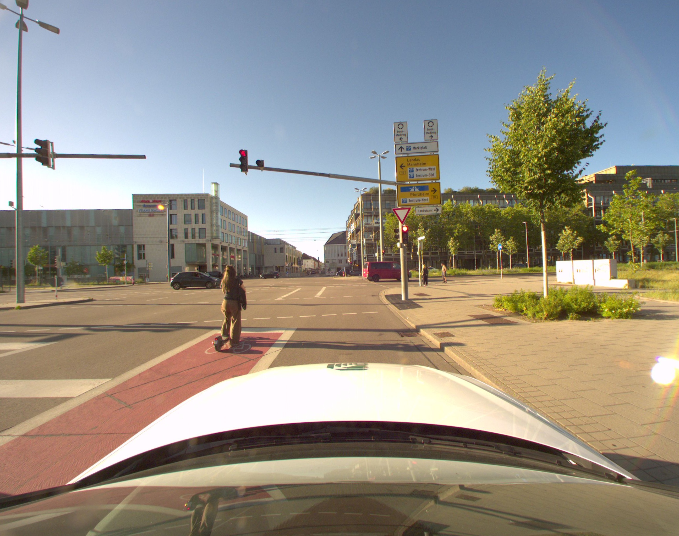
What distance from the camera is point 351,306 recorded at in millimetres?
9946

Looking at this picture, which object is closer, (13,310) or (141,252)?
(13,310)

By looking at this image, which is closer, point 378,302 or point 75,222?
point 378,302

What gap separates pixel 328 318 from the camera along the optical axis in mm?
7676

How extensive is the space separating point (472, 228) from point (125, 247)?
81.3m

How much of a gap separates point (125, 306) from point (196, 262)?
5772 centimetres

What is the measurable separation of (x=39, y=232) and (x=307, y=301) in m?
83.8

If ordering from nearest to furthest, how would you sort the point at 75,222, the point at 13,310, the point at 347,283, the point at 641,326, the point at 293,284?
the point at 641,326, the point at 13,310, the point at 347,283, the point at 293,284, the point at 75,222

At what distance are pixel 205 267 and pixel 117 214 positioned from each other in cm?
2299

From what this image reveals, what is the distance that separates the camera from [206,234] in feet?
202

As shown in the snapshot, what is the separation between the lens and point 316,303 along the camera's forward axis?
35.3 ft

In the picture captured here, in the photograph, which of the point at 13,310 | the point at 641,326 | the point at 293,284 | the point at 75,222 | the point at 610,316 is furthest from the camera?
the point at 75,222

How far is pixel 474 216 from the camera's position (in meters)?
55.1

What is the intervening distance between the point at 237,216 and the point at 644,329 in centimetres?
8614

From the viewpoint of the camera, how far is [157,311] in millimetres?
9557

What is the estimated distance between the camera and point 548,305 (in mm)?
6272

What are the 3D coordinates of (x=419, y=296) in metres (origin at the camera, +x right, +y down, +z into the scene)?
(3.67, 1.43, 12.37)

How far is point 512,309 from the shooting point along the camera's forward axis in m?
7.15

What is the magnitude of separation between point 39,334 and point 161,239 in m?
66.0

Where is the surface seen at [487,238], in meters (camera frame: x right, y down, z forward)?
(32.48, -6.22, 57.70)

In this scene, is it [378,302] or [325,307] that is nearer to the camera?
[325,307]

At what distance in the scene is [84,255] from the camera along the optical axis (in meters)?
59.4

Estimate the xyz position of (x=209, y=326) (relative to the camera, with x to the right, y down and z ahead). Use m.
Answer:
(-3.58, 1.58, 6.77)
